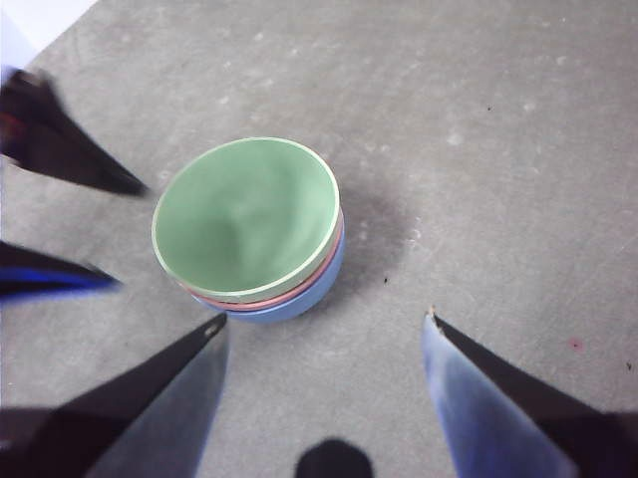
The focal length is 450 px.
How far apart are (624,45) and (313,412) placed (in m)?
0.521

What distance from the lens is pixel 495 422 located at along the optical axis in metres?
0.088

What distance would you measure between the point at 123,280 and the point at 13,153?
9.28 inches

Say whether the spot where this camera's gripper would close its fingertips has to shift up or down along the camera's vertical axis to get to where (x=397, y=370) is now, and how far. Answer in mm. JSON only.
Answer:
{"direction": "down", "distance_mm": 84}

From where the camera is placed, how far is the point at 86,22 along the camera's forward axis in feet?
2.724

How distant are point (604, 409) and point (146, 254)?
44.5cm

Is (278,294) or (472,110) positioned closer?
(278,294)

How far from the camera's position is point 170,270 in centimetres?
33.6

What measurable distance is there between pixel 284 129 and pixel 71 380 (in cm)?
35.3

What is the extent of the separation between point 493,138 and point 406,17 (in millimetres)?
261

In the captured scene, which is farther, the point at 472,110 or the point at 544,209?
the point at 472,110

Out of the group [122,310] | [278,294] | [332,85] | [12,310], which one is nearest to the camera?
[278,294]

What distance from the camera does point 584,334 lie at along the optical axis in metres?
0.351

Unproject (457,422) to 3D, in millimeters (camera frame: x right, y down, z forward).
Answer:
(30, 43, 106)

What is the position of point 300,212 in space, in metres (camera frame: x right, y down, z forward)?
(-0.025, -0.024, 0.425)

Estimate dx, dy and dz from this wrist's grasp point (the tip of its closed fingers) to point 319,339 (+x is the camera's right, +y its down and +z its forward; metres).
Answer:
(-0.007, 0.065, 0.265)

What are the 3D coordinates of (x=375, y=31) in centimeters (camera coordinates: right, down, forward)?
(6.7, -28.6, 62.5)

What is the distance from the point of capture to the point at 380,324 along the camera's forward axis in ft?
1.293

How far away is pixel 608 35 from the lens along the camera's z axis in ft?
1.713

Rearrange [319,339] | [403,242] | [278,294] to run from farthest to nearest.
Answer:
[403,242] > [319,339] > [278,294]

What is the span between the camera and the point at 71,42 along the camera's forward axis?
799 mm

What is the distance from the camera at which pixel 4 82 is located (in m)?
0.252

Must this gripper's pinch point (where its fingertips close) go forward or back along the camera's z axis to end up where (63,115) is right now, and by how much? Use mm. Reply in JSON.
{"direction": "forward", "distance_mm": 135}

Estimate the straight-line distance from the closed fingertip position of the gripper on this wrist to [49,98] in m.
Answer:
0.233

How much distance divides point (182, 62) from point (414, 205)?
451mm

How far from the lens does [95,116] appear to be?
2.156 ft
